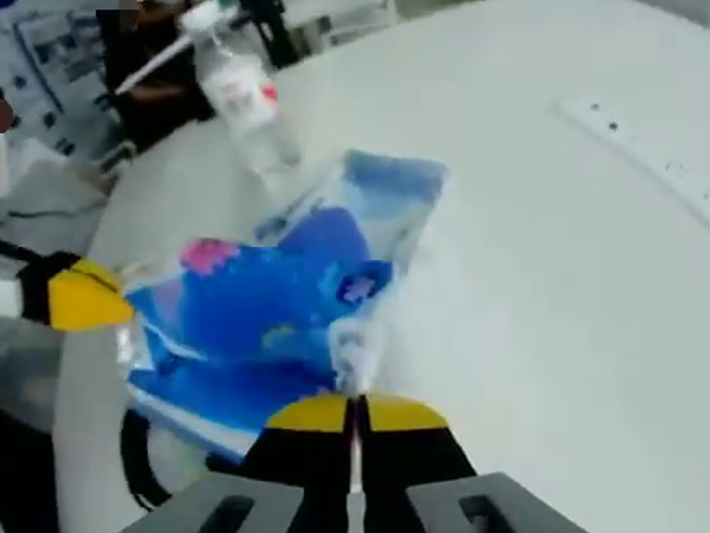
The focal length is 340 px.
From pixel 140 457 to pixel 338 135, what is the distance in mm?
336

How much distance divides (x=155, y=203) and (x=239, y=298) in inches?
12.62

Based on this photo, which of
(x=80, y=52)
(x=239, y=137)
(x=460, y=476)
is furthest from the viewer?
(x=80, y=52)

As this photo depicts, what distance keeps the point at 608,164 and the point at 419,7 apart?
14.730 ft

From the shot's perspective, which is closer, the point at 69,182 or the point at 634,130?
the point at 634,130

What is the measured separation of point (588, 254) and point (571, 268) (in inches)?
0.65

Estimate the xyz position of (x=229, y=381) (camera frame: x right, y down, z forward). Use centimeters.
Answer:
(-5.9, 5.5, 15.0)

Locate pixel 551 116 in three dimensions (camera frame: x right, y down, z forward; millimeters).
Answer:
(177, -130, 249)

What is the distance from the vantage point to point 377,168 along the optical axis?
238 millimetres

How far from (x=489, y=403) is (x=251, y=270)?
133 millimetres

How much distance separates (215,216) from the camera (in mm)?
316

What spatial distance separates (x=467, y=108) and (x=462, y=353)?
0.240 meters

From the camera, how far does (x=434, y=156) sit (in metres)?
0.263

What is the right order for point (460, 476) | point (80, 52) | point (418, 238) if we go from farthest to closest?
point (80, 52)
point (418, 238)
point (460, 476)

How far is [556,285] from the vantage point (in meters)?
0.167

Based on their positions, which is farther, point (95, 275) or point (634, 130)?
point (634, 130)

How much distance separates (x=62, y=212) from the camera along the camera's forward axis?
39.3cm

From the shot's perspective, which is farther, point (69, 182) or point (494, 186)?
point (69, 182)

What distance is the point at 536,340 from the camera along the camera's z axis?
0.506 feet

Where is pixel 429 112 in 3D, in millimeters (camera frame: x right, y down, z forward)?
(74, -149, 308)

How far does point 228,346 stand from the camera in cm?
15.7

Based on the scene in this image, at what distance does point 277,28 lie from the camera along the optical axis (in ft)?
1.980

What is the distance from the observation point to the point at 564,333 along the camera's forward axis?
0.150 metres
